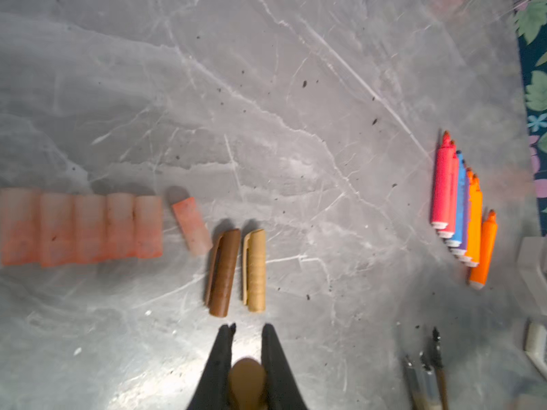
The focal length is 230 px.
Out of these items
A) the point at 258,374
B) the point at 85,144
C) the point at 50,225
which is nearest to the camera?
the point at 258,374

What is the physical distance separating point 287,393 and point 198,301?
11.1 cm

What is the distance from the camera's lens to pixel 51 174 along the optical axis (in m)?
0.12

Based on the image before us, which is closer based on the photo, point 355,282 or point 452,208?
point 355,282

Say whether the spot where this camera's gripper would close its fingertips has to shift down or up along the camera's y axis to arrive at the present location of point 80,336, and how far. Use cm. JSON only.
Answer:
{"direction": "down", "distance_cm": 2.0}

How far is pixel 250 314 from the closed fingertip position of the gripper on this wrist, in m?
0.09

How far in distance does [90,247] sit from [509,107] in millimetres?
656

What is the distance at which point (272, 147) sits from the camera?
7.77 inches

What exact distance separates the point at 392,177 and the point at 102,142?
28.2 centimetres

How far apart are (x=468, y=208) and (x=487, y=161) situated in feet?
0.43

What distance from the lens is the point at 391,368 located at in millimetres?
255

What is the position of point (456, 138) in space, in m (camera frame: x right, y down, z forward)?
(0.259, -0.089, 0.362)

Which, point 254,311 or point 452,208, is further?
point 452,208

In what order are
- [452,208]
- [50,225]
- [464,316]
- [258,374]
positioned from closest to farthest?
[258,374] → [50,225] → [452,208] → [464,316]

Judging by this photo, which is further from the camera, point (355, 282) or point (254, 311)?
point (355, 282)

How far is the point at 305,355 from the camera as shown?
0.657 ft

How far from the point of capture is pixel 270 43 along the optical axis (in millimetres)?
204

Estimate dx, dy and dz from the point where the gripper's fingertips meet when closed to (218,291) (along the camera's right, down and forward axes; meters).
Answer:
(-0.028, 0.004, 0.062)

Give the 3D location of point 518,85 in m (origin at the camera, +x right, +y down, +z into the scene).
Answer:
(0.464, -0.213, 0.499)

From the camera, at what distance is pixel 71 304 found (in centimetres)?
11.9

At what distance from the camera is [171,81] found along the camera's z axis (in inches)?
6.19

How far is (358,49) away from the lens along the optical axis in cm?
26.5

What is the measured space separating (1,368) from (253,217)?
0.16 m

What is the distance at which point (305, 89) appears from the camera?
221 mm

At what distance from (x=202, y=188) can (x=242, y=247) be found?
52mm

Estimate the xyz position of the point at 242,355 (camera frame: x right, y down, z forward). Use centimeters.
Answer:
(-2.4, 10.7, 17.1)

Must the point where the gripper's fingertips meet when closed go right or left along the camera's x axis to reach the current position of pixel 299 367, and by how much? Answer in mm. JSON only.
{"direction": "right", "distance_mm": 32}
